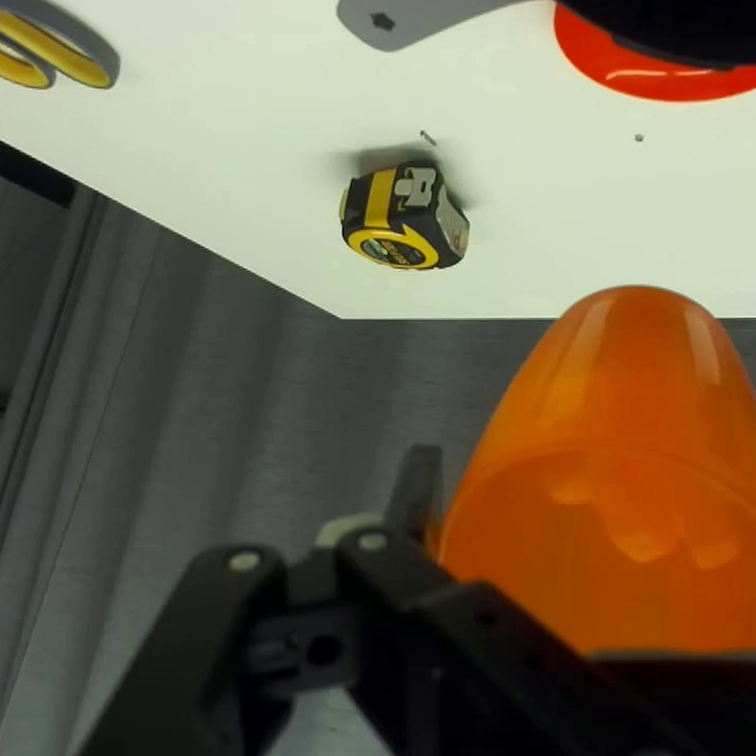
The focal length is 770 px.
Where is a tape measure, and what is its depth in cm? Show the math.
Position in the image: (402, 222)
Edges: (341, 222), (460, 211)
Size in the image = √((460 − 341)² + (222 − 211)²) = 120 px
True size ≈ 7.3 cm
Depth = focal length × true size ÷ size in the image = 770 × 7.3 ÷ 120 = 46.8 cm
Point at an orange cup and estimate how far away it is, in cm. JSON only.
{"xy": [617, 518], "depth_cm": 18.6}
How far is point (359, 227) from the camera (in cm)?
46.2
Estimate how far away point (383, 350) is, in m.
1.36
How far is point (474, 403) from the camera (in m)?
1.24
